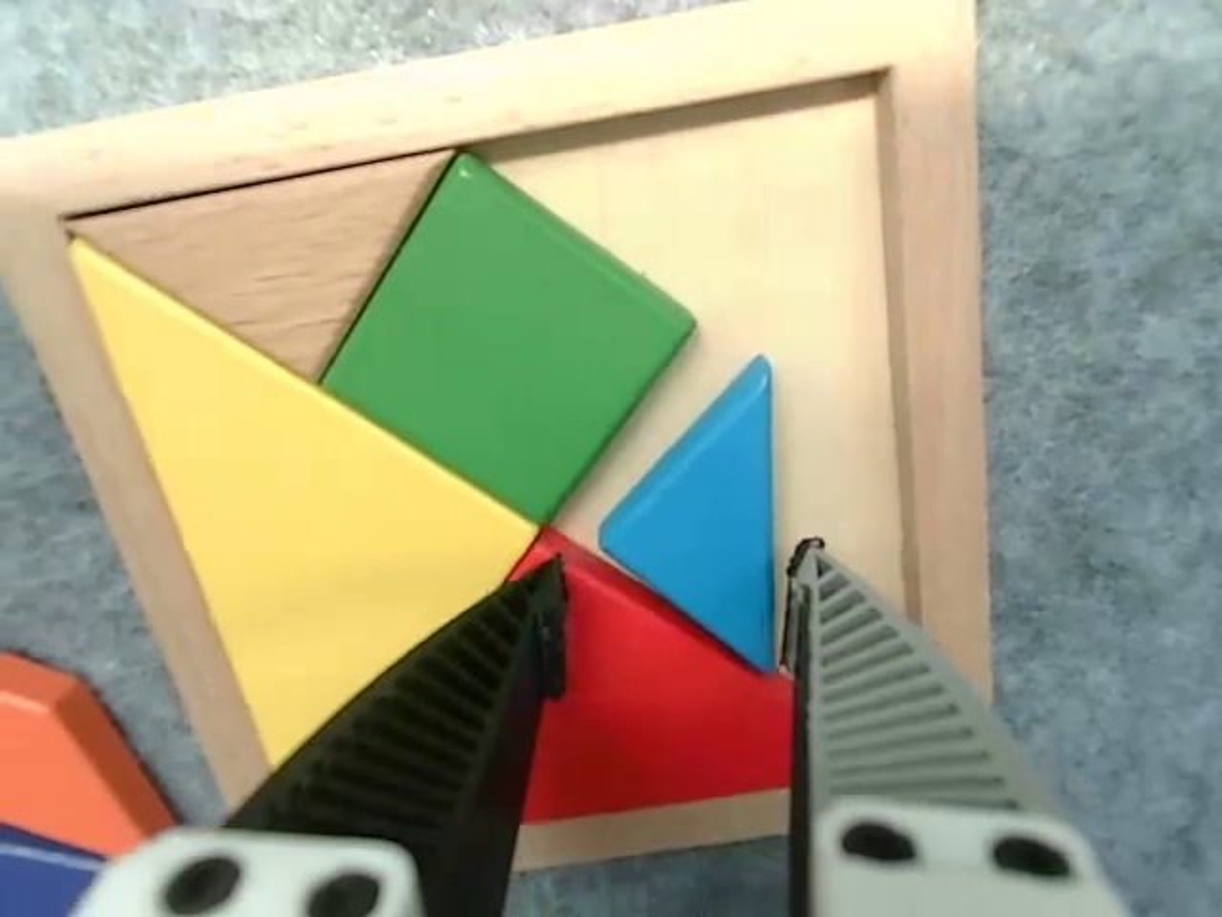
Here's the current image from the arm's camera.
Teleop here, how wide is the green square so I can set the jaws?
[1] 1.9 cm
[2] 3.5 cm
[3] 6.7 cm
[2] 3.5 cm
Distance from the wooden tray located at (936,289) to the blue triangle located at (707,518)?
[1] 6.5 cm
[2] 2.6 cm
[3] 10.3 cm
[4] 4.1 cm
[4] 4.1 cm
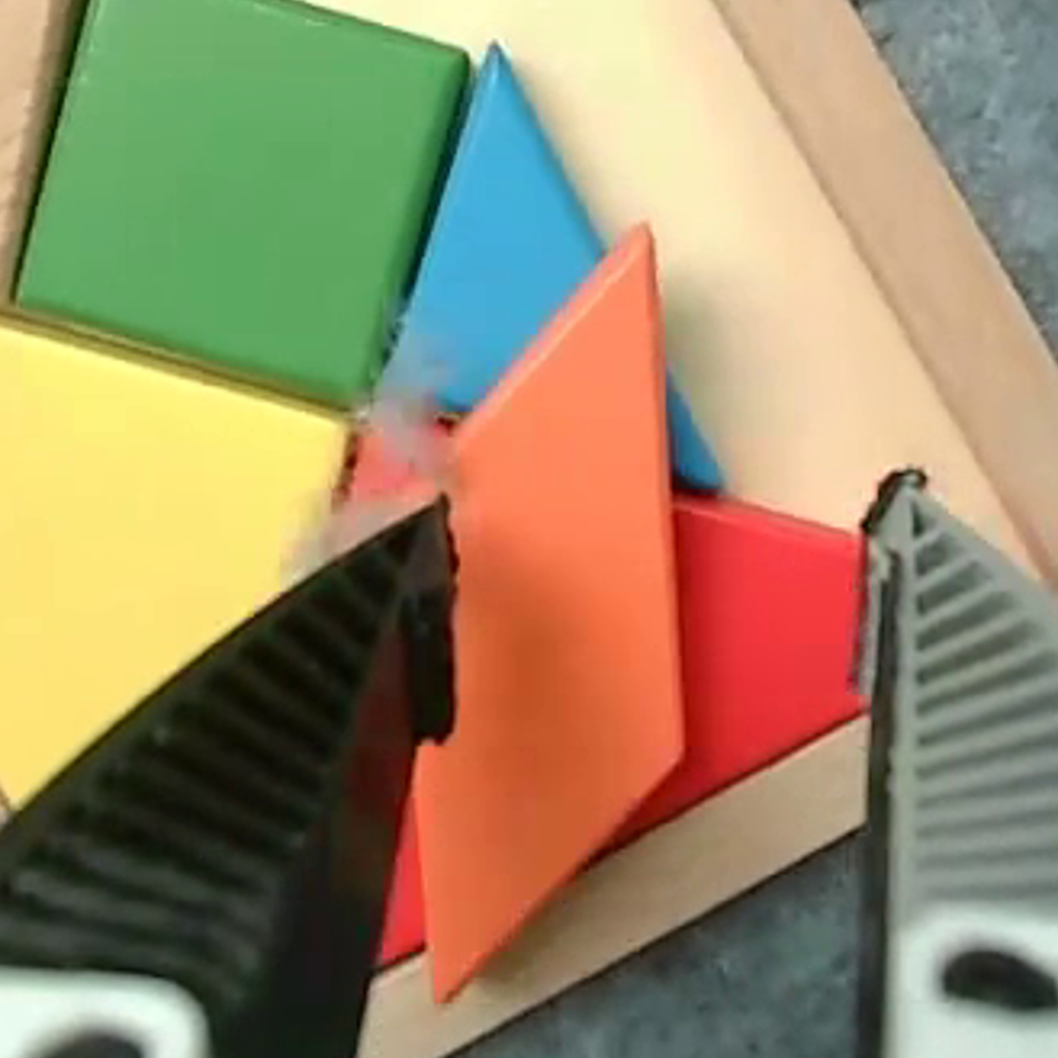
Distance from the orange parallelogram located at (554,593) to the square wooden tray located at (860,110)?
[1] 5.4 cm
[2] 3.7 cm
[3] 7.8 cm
[1] 5.4 cm
